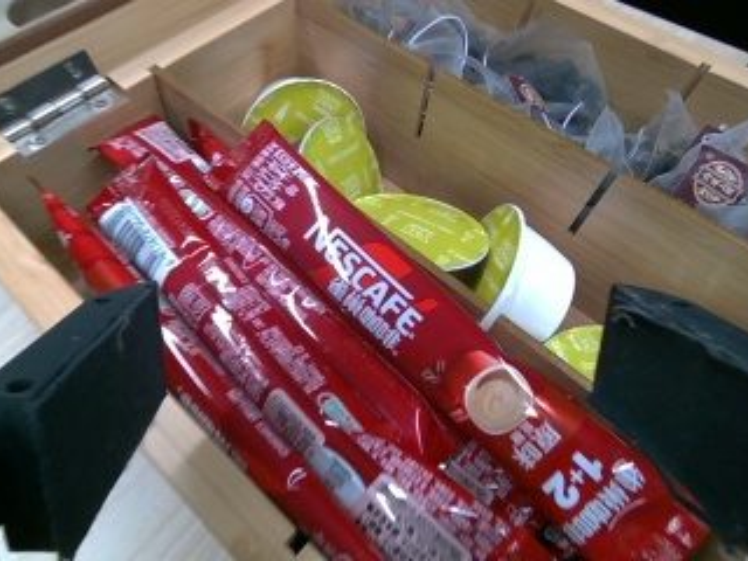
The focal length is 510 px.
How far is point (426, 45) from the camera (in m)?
0.20
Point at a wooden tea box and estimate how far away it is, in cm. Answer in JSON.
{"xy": [188, 57], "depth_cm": 18.4}
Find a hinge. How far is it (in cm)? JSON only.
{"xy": [66, 94], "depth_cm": 17.1}
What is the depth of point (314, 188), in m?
0.14
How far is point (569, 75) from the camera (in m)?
0.20
